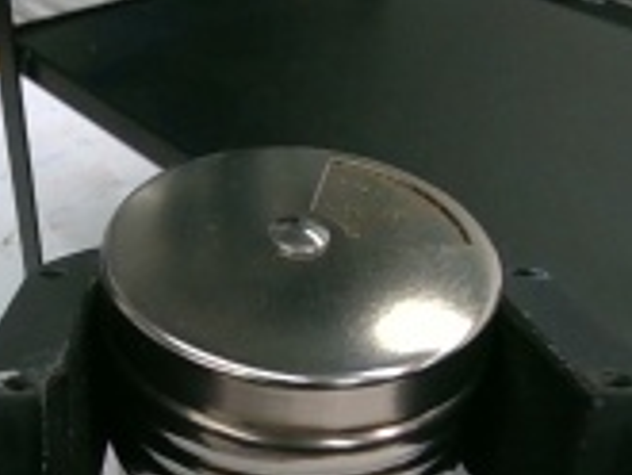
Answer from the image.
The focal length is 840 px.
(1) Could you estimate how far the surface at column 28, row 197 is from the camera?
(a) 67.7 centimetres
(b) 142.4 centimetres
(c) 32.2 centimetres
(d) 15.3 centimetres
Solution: c
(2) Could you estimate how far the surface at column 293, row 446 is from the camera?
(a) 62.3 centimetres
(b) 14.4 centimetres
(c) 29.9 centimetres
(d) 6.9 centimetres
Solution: d
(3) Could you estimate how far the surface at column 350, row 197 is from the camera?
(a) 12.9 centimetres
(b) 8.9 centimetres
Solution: b
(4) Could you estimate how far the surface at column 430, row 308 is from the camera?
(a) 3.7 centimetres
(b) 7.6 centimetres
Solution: b
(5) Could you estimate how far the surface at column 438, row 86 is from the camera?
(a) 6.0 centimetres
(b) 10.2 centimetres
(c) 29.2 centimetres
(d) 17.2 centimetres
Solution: c
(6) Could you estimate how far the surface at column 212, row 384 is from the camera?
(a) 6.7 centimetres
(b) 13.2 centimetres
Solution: a
